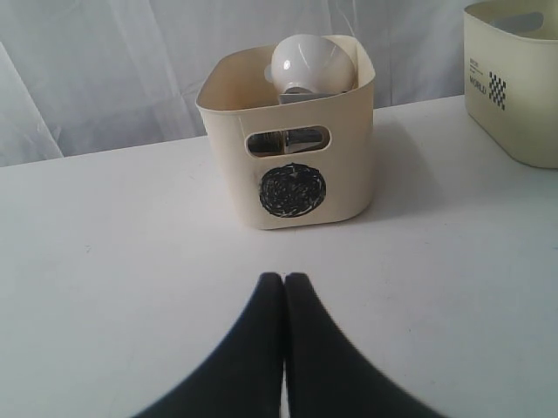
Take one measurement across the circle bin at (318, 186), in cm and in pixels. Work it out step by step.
Physical size: about 15.4 cm
Opposite edges: (212, 147), (371, 122)
Size in the image = sqrt((371 - 212)^2 + (147 - 122)^2) = 161 px
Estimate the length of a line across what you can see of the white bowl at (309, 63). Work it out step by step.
Physical size: about 10.2 cm
Opposite edges: (271, 64), (352, 64)
Size in the image = 352 - 271 = 81 px
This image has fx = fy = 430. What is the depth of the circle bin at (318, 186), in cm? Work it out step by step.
Depth = focal length * physical size / size in the image = 430 * 15.4 / 161 = 41.1 cm
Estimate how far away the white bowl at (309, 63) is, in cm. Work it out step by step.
Depth = focal length * physical size / size in the image = 430 * 10.2 / 81 = 54.1 cm
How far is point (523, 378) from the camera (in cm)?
27.5
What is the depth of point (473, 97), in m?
0.58
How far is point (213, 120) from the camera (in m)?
0.39
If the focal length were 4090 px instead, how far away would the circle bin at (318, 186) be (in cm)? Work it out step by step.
Depth = focal length * physical size / size in the image = 4090 * 15.4 / 161 = 391.2 cm
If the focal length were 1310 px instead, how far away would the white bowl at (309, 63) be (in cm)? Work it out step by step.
Depth = focal length * physical size / size in the image = 1310 * 10.2 / 81 = 165.0 cm
